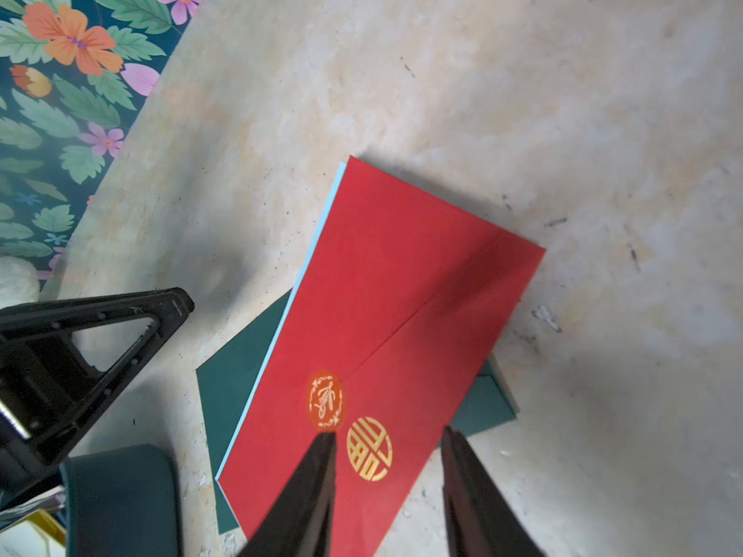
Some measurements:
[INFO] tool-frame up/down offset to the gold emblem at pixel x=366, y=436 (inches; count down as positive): 1.7
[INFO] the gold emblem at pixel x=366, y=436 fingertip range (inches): 2.3
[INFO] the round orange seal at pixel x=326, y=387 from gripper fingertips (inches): 3.0
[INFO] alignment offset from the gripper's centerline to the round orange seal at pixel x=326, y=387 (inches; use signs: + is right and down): -1.1, 1.5
